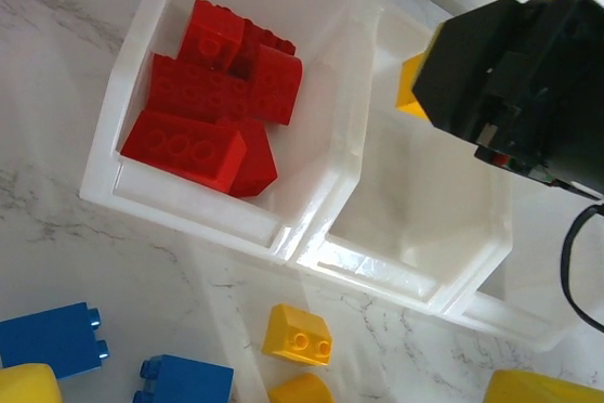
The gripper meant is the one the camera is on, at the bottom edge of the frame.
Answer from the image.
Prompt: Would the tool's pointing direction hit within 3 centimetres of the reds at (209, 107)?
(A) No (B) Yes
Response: A

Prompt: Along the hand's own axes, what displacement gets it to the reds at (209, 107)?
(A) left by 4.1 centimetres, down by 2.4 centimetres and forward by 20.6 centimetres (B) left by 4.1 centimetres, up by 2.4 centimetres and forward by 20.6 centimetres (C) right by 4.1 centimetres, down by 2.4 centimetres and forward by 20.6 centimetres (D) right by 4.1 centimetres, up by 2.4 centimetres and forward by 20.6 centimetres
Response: B

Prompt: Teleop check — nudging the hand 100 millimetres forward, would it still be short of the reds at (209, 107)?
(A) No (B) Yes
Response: B

